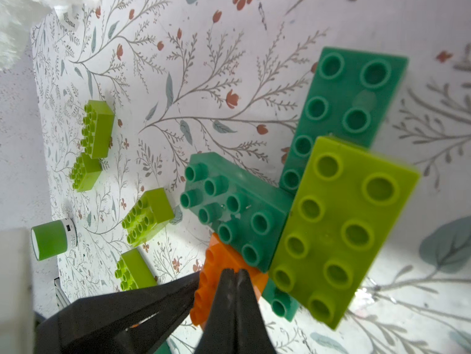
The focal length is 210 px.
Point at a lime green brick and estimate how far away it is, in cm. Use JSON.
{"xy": [98, 121], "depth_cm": 25.1}
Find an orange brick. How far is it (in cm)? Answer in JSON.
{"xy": [222, 258], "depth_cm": 10.9}
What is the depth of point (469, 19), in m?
0.08
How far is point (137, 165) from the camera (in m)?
0.24
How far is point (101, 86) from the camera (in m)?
0.28
